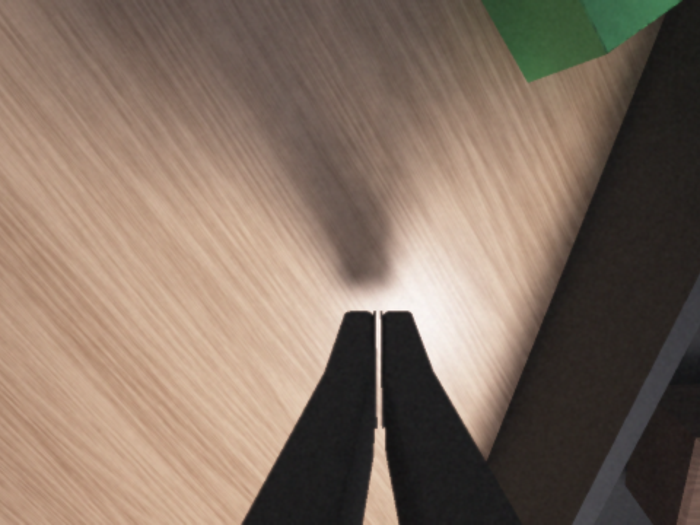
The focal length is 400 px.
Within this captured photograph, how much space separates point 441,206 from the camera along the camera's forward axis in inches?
4.83

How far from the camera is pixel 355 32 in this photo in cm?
11.0

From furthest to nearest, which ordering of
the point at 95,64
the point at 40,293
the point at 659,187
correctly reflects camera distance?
the point at 40,293 > the point at 95,64 > the point at 659,187

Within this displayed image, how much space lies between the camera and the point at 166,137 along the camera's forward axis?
0.122m

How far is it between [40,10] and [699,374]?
0.758ft

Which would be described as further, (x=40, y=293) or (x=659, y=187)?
(x=40, y=293)

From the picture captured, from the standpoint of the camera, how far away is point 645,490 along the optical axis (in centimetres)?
13.2

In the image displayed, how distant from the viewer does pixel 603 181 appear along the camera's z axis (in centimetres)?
11.5

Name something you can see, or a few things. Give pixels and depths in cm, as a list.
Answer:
- tray [680,247]: 8.2 cm

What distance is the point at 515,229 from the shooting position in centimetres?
12.3

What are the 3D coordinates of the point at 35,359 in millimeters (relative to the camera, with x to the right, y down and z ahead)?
(-110, 34, 148)

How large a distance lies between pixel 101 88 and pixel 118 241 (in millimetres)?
45

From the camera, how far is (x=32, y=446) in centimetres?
16.0

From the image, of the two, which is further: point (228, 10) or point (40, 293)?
point (40, 293)

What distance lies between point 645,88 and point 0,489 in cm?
26.6

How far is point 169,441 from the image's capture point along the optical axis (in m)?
0.156

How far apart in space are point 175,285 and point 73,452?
0.277 ft

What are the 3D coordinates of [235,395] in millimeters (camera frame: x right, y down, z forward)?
(-41, 48, 148)
